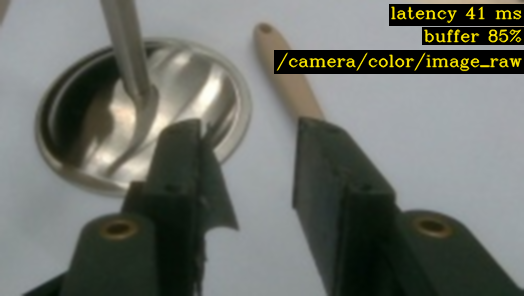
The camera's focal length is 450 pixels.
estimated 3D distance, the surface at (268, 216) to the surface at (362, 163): 0.180 m
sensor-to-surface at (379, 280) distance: 0.080 m
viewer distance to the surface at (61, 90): 0.310 m
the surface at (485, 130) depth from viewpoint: 0.313 m
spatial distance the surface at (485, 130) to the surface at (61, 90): 0.289 m
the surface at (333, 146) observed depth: 0.092 m
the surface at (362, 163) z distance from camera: 0.087 m
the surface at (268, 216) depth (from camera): 0.262 m
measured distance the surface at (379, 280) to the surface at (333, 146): 0.026 m
